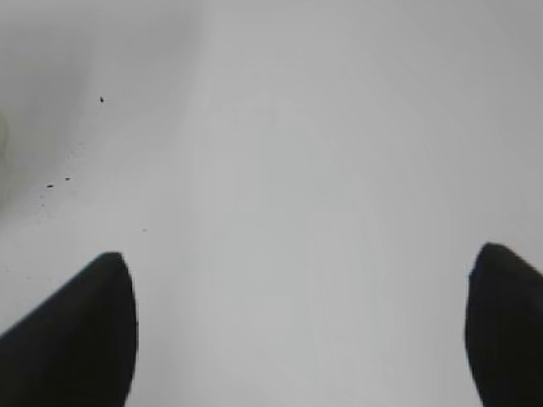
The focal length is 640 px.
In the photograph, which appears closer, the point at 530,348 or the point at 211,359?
the point at 530,348

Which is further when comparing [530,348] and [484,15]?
[484,15]

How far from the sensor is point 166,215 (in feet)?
1.32

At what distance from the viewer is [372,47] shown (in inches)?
17.87

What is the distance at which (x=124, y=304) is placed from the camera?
115 millimetres

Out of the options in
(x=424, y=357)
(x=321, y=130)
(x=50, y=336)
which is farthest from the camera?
(x=321, y=130)

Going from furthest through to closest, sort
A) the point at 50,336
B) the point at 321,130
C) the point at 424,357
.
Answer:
the point at 321,130
the point at 424,357
the point at 50,336

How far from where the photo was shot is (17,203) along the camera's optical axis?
1.388 ft

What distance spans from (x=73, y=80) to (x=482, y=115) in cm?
29.0

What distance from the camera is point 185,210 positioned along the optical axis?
403 mm

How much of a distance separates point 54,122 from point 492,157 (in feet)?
0.97

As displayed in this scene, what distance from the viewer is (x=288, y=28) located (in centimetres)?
47.5

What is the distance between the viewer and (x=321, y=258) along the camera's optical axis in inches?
14.67

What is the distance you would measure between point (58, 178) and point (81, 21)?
0.15 meters

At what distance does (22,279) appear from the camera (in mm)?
393

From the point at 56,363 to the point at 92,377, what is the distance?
1.4 centimetres

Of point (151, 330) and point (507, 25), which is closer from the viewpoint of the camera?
point (151, 330)

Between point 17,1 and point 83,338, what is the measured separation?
0.50 metres

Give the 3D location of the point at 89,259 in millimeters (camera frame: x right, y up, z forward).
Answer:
(-108, -33, 394)

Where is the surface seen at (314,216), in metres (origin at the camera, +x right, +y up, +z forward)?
(0.026, -0.008, 0.388)

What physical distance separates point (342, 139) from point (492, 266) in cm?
31.3

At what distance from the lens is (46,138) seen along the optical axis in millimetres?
449

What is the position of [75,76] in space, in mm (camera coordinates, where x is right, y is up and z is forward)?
(-143, 93, 477)
